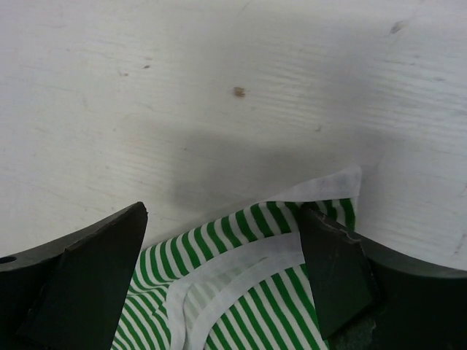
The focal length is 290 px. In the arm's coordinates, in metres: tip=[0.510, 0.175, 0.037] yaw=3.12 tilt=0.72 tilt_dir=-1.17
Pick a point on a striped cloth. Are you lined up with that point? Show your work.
Striped cloth: pixel (274, 316)
Where the gripper would land if lowered vertically: (232, 202)
Error right in the image: about 0.028 m
Error up in the image: about -0.071 m
Image right, in the arm's axes = (cos(yaw), sin(yaw)) = (cos(3.12), sin(3.12)) = (-1.000, 0.022)
Image up, in the arm's axes = (-sin(yaw), cos(yaw)) = (-0.022, -1.000)
Move = error right * image right + error up * image up = 0.028 * (-1.000, 0.022) + (-0.071) * (-0.022, -1.000) = (-0.026, 0.072) m
New position = tip + move = (0.510, 0.175) + (-0.026, 0.072) = (0.484, 0.247) m
Distance to move = sqrt((-0.026)^2 + 0.072^2) = 0.077 m
Lined up (within 0.02 m)? 0.077 >= 0.02, so no
